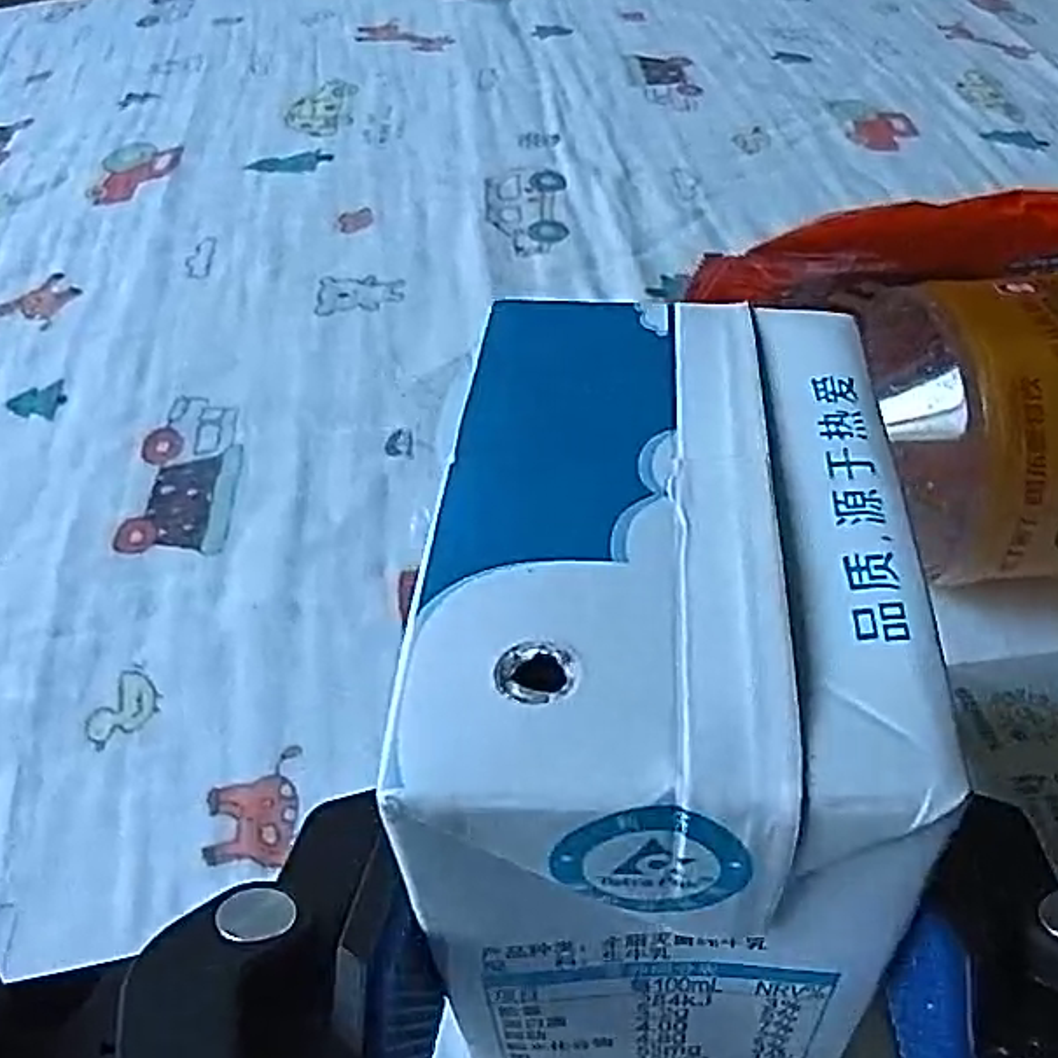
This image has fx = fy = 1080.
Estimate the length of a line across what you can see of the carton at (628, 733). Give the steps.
Real span ≈ 4.2 cm
Opposite edges: (387, 728), (955, 742)
Apparent span = √((955 - 387)² + (742 - 728)²) = 568 px
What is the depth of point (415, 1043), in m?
0.080
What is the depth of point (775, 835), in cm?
7.2
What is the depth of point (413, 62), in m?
0.431
